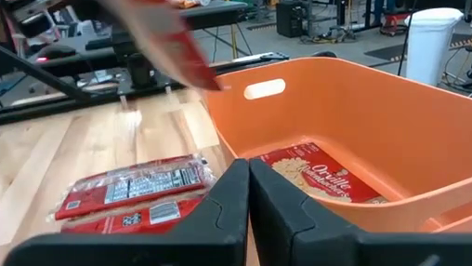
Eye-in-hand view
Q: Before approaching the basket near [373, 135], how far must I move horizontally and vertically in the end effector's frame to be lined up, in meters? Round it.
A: 0.16m to the right / 0.08m down
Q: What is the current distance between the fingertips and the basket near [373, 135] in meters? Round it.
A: 0.28m
